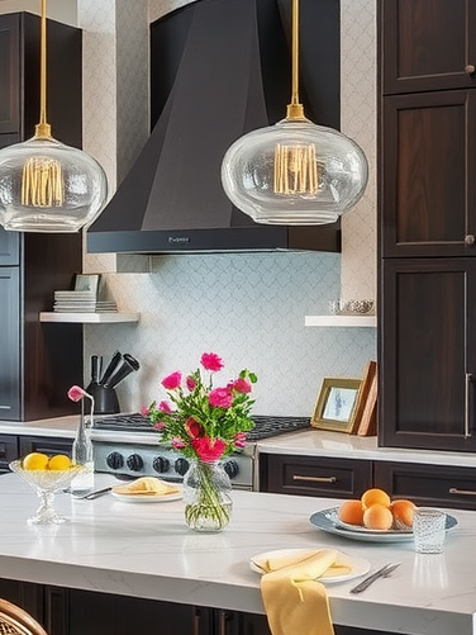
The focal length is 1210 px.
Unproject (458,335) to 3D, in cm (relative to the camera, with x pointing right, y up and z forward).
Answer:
(81, -7, 448)

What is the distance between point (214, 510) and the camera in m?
3.05

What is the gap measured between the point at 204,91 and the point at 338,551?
290 cm

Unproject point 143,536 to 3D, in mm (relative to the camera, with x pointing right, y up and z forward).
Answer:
(-236, -549, 2994)

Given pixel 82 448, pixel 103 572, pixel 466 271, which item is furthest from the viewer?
pixel 466 271

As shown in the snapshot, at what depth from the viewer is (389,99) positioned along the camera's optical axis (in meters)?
4.59

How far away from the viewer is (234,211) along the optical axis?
16.1ft

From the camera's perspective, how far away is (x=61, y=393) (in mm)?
5685

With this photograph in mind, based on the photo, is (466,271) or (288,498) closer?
(288,498)

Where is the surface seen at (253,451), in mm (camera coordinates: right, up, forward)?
(61, -519, 4641)

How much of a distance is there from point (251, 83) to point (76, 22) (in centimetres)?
126

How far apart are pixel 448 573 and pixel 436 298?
80.0 inches

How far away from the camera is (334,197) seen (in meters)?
2.75

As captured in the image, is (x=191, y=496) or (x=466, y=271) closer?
(x=191, y=496)

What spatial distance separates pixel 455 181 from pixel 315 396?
127cm

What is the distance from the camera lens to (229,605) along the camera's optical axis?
8.24 ft

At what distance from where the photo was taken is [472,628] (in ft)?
7.53

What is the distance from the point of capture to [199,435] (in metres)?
2.94

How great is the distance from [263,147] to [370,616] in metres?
1.06

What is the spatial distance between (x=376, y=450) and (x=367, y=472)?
9 centimetres

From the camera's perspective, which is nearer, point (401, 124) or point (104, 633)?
point (104, 633)

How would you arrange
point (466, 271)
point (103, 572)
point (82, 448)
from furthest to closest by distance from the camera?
point (466, 271), point (82, 448), point (103, 572)

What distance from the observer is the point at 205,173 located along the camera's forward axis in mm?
5023
